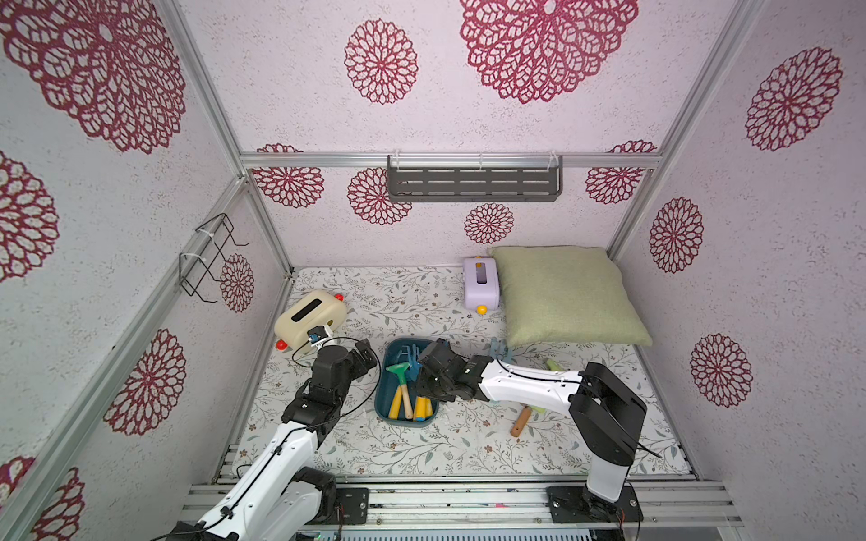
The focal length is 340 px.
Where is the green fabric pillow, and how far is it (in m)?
(551, 296), 0.985 m
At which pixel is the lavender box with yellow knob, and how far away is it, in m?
(481, 285), 1.057 m
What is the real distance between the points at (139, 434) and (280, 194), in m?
0.717
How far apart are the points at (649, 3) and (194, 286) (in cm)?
115.4
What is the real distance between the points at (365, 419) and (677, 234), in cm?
99.4
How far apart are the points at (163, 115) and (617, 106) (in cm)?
106.2
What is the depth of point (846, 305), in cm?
55.1
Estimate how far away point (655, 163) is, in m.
0.959
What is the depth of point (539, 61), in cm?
78.6
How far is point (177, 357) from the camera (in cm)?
74.5
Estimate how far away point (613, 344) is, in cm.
102.2
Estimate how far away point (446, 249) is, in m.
1.232
